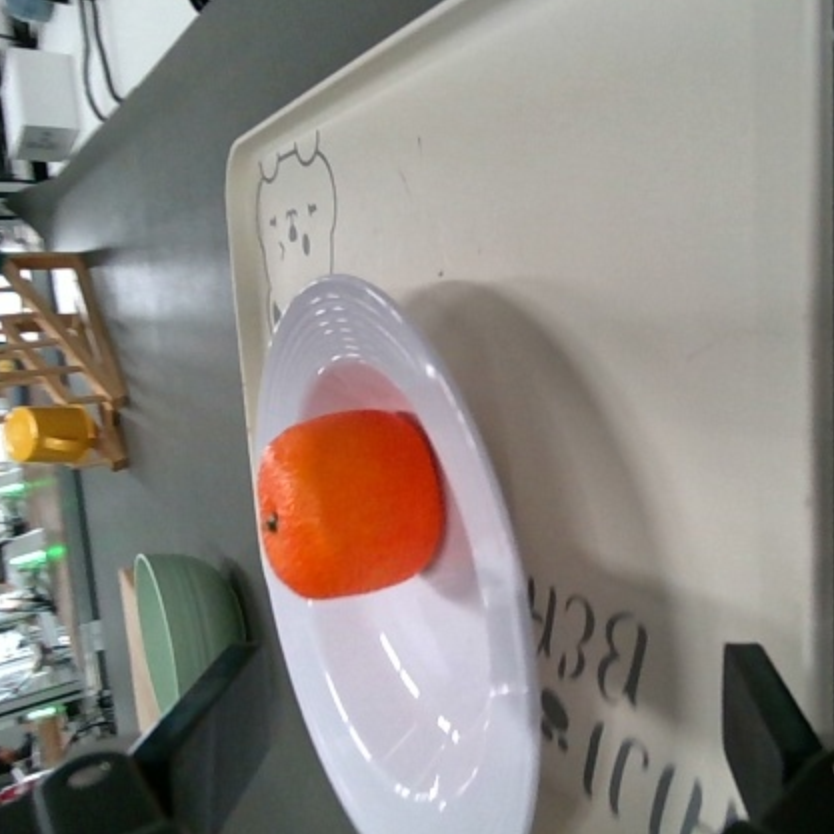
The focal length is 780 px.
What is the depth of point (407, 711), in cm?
31.6
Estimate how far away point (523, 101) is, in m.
0.228
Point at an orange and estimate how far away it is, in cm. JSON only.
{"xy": [351, 483], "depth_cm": 26.2}
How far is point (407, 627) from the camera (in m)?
0.334
